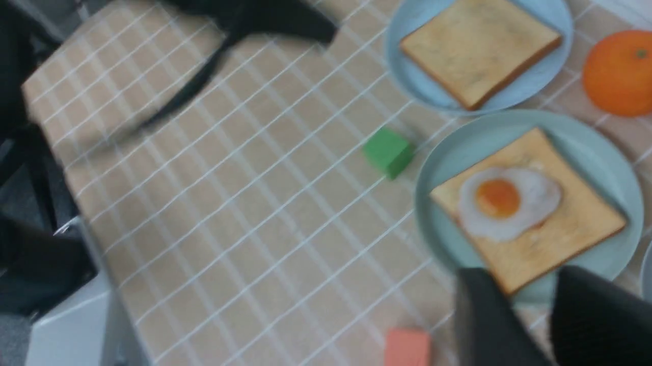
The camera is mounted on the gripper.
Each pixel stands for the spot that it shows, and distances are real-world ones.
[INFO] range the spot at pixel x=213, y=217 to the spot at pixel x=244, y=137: 4.0 in
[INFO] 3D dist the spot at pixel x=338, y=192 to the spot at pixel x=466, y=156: 5.3 in
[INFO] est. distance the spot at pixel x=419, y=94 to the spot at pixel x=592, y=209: 8.0 in
